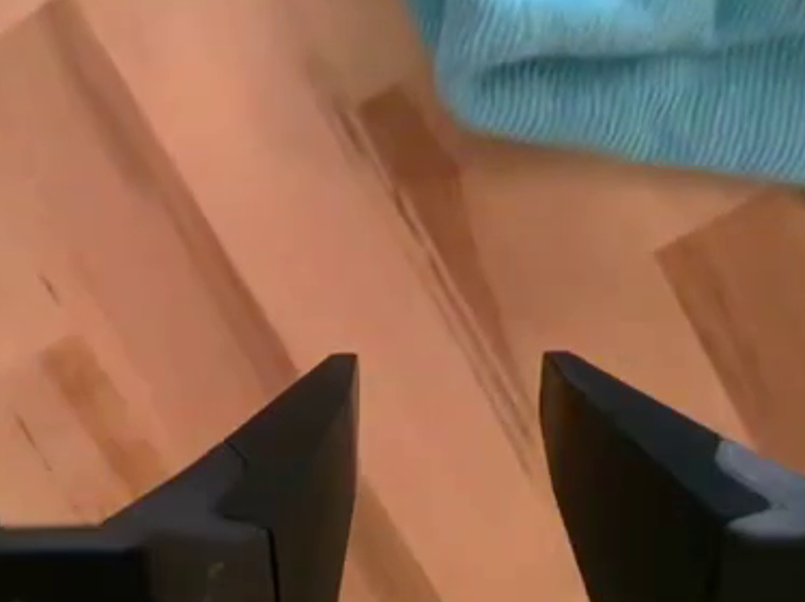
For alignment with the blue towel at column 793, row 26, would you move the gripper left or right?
right
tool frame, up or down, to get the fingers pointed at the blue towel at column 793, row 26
up
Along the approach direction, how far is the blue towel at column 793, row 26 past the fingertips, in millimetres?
64
